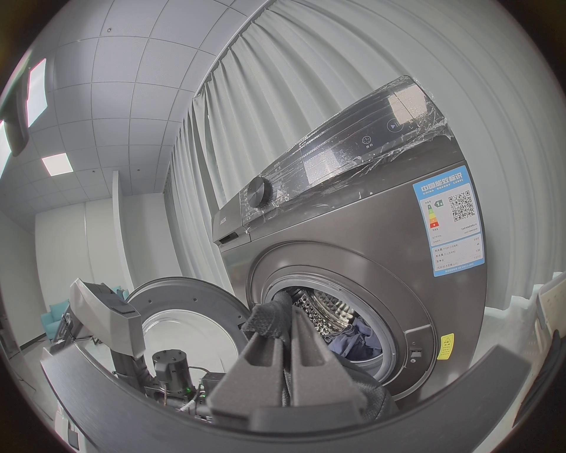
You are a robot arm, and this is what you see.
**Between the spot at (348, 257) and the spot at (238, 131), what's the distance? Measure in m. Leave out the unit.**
1.312

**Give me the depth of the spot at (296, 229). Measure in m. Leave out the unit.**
0.248

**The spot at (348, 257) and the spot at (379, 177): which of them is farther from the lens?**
spot at (348, 257)

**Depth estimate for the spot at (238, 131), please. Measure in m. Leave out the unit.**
1.111

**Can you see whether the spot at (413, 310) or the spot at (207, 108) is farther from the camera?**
spot at (207, 108)

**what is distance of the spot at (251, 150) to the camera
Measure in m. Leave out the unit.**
1.041

